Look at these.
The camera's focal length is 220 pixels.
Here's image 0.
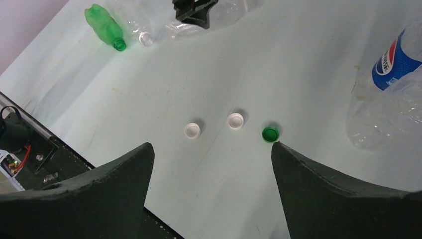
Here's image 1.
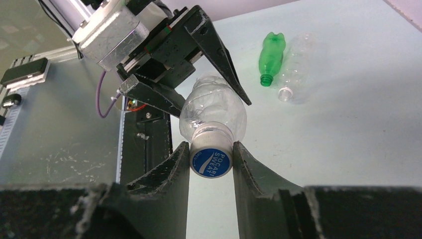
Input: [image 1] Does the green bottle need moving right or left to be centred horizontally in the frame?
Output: left
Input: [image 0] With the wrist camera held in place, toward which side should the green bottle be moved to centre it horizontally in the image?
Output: right
